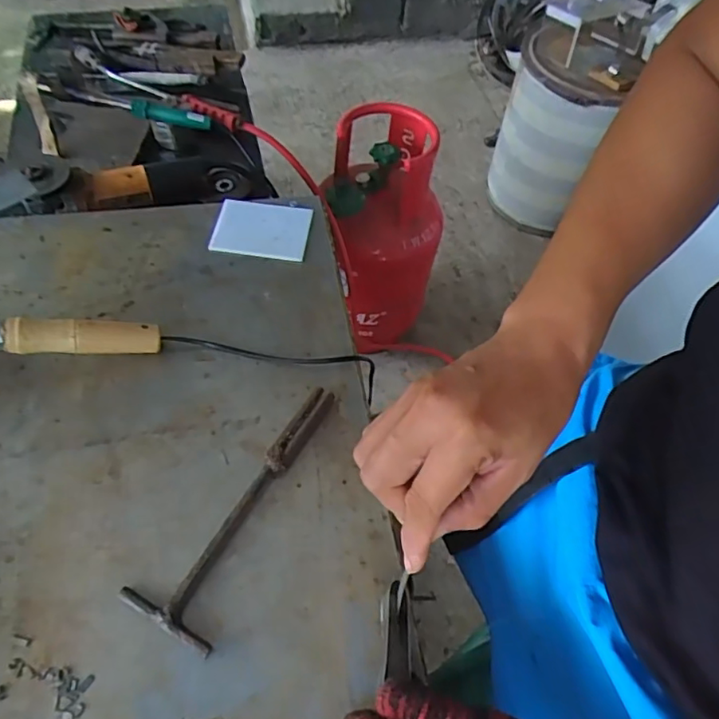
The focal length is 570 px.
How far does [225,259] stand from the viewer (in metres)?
0.604

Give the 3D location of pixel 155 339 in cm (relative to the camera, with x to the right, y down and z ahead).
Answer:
(-18.6, -1.9, 52.1)

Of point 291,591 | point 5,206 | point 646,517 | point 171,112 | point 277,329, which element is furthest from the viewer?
point 171,112

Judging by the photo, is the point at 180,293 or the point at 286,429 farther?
the point at 180,293

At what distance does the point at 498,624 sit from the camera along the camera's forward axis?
18.02 inches

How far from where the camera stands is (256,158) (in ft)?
3.516

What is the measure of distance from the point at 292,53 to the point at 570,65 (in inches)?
46.93

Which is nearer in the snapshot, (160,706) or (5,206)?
(160,706)

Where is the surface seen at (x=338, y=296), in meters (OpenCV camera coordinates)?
(-0.022, -0.065, 0.595)

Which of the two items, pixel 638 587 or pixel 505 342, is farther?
pixel 638 587

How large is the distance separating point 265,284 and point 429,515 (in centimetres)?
36.3

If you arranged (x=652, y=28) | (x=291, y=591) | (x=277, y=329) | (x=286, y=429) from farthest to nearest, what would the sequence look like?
1. (x=652, y=28)
2. (x=277, y=329)
3. (x=286, y=429)
4. (x=291, y=591)

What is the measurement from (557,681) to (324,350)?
0.328 metres

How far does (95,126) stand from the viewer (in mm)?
1008

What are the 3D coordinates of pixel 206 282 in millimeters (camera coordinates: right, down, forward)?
(-158, -79, 586)

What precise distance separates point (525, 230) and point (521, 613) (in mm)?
1505

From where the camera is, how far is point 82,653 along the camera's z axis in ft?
1.285

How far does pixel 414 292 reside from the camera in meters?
1.311

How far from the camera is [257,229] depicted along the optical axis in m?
0.629

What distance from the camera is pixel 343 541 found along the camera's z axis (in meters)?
0.443

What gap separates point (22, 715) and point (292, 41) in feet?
8.034

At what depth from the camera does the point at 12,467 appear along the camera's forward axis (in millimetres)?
463

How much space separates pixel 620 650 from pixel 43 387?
496 millimetres
